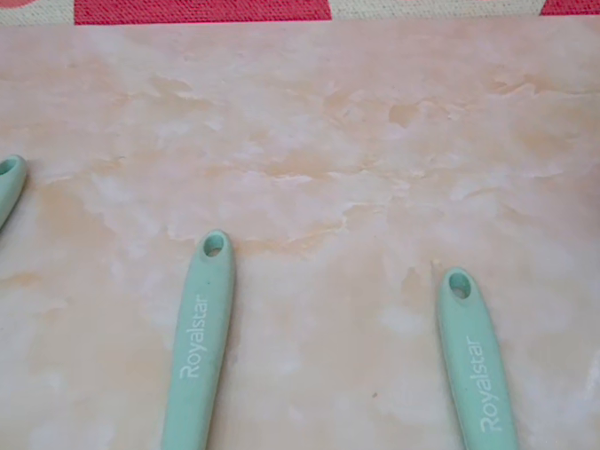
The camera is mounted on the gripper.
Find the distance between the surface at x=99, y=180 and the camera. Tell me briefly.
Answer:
Its depth is about 29.6 cm.
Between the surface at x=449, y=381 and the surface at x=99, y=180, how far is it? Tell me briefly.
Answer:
I get 18.9 cm.
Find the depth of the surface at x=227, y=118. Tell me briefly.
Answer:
Around 33.2 cm.
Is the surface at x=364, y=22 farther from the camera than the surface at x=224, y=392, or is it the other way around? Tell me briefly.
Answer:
That's the surface at x=364, y=22.
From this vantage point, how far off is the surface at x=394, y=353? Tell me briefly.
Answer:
21.5 cm or so.
